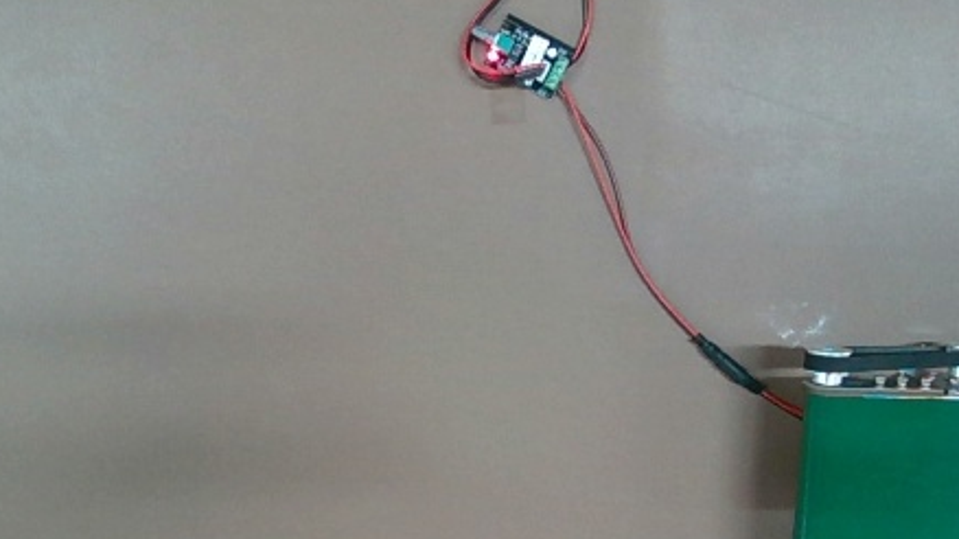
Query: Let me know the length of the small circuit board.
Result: Roughly 2.0 inches.
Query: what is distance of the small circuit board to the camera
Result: Roughly 21.3 inches.
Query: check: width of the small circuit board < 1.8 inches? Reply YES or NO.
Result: YES.
